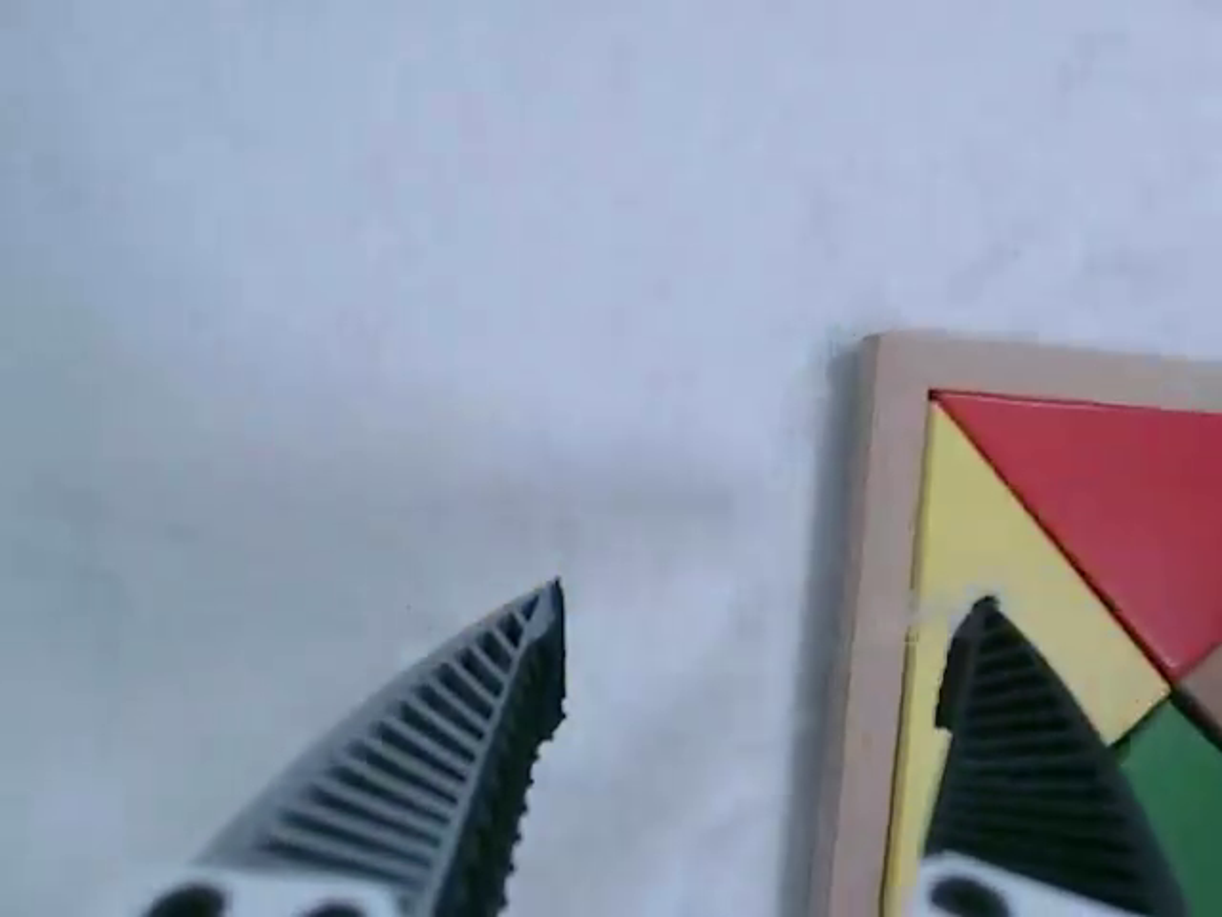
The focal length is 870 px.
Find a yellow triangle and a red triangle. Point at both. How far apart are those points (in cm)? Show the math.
Yellow triangle: pixel (982, 545), depth: about 14.6 cm
Red triangle: pixel (1121, 482), depth: about 14.8 cm
Difference across the image: about 2.7 cm
Depth difference = 14.8 - 14.6 = 0.2 cm
Total distance = sqrt(difference across the image^2 + depth difference^2) = sqrt(2.7^2 + 0.2^2) = 2.7 cm
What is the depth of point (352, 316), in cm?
14.5
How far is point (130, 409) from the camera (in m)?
0.142
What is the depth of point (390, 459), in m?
0.145
